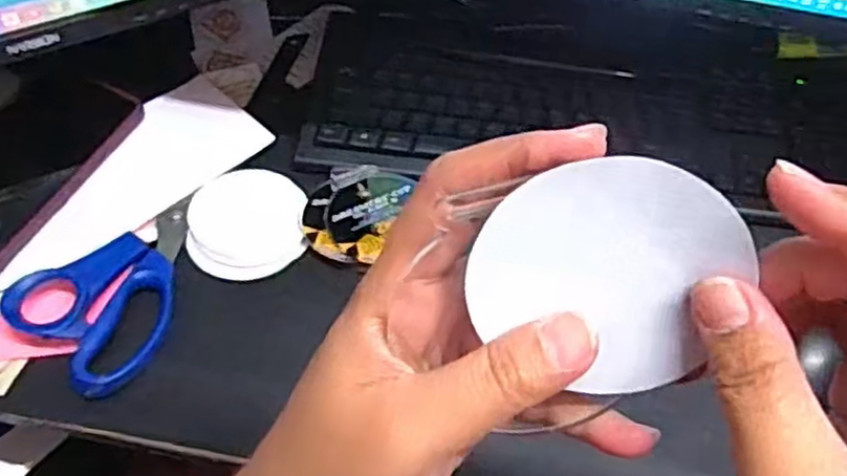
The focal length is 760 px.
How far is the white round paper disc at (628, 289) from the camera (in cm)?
19.6
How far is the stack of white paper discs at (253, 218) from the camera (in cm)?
51.1
